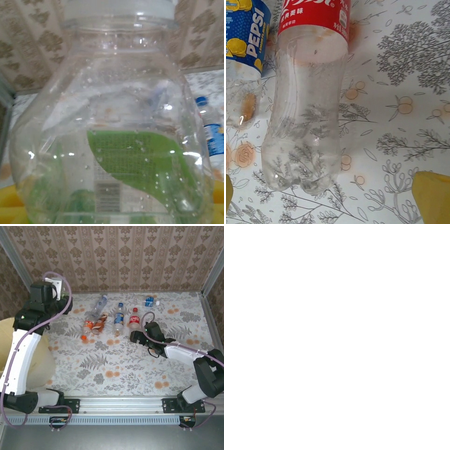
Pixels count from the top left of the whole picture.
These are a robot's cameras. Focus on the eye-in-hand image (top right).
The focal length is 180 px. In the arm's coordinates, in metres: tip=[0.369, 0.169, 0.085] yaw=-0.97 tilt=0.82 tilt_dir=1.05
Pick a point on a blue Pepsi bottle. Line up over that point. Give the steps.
Blue Pepsi bottle: at (234, 65)
Spot straight below the gripper: (356, 173)
Error right in the image ≈ -0.099 m
Error up in the image ≈ 0.102 m
Image right, in the arm's axes = (cos(yaw), sin(yaw)) = (cos(-0.97), sin(-0.97)) = (0.565, -0.825)
Image up, in the arm's axes = (-sin(yaw), cos(yaw)) = (0.825, 0.565)
Move = error right × image right + error up × image up = -0.099 × (0.565, -0.825) + 0.102 × (0.825, 0.565) = (0.028, 0.139) m
New position = tip + move = (0.369, 0.169) + (0.028, 0.139) = (0.397, 0.308) m
Distance to move = √(0.028² + 0.139²) = 0.142 m
Lined up before the move (within 0.02 m)? 0.142 ≥ 0.02, so no
